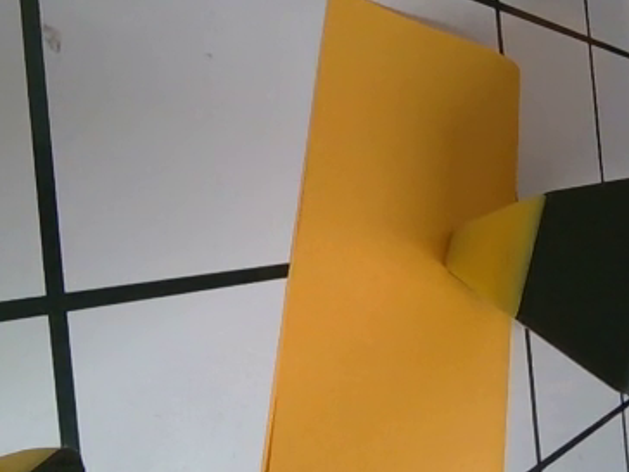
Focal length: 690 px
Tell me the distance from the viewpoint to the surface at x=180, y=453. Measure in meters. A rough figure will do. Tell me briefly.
The camera is separated from the surface at x=180, y=453 by 0.17 meters.
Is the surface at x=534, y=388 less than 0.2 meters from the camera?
No
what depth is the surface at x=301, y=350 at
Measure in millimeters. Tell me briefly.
The surface at x=301, y=350 appears at a camera distance of 195 millimeters.
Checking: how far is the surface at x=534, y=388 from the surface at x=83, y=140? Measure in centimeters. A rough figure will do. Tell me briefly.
The surface at x=534, y=388 and the surface at x=83, y=140 sit about 22 centimeters from each other.
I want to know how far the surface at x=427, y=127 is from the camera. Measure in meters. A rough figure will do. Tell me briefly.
The surface at x=427, y=127 lies at roughly 0.25 meters from the camera.
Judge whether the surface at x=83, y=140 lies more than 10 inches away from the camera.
No
